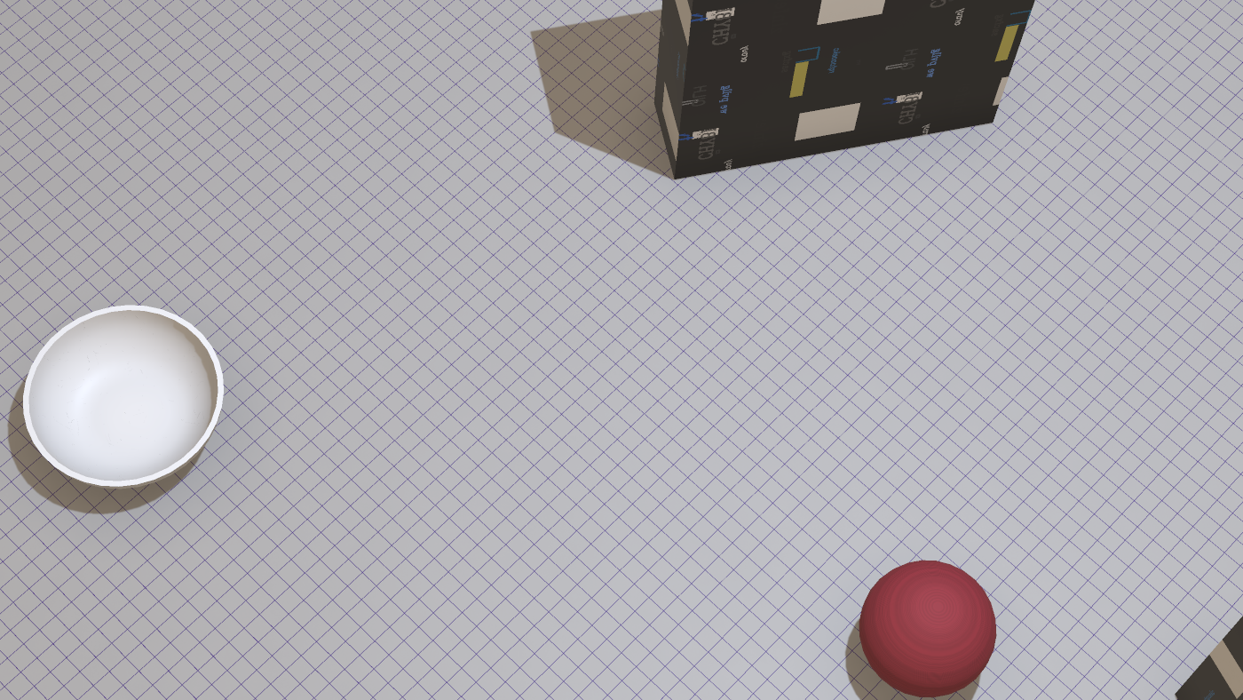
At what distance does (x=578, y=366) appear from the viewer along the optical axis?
1.216 metres

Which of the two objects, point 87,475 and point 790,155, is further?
point 790,155

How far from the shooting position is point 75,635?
1143 millimetres

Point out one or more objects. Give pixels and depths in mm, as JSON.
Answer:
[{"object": "ball", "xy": [927, 629], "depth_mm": 1089}]

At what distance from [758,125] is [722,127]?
22 mm

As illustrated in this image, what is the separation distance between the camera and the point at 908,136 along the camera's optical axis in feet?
4.203

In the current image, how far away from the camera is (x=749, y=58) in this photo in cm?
116.7

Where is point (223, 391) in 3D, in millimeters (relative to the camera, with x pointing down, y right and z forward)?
(21, -207, 1169)

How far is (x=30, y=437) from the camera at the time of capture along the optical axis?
3.899ft

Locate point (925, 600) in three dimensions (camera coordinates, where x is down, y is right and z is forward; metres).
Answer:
(0.122, 0.148, 1.093)

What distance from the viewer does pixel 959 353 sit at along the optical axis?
48.27 inches

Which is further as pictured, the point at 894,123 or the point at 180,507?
the point at 894,123

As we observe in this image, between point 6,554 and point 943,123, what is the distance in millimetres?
564

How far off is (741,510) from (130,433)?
0.325 meters

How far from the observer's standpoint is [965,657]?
1.093m

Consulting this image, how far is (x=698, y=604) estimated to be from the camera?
3.805 feet

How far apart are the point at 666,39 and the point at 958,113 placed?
0.594 ft

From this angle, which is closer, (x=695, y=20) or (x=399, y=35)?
(x=695, y=20)
